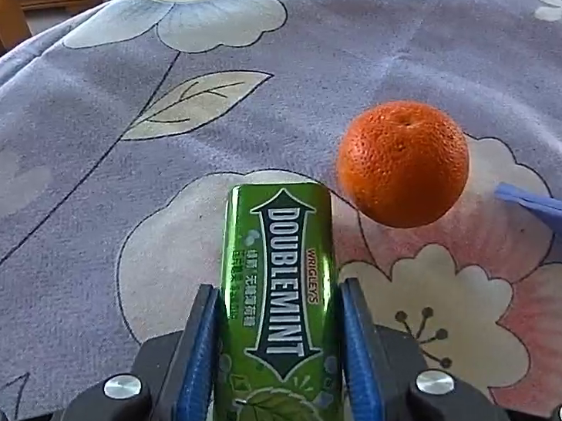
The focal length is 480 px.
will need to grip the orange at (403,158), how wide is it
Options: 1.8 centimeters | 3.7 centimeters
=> 3.7 centimeters
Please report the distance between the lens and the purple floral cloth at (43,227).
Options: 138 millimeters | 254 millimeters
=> 138 millimeters
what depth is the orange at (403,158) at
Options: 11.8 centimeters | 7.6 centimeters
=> 11.8 centimeters
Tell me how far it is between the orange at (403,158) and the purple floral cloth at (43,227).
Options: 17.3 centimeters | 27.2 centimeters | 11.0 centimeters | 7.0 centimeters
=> 11.0 centimeters
